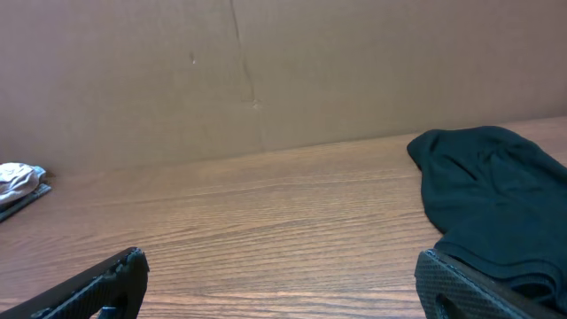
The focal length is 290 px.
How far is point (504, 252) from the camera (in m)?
0.267
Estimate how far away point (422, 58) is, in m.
0.529
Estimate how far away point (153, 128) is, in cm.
65.1
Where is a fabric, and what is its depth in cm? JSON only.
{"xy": [20, 175], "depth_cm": 60.1}
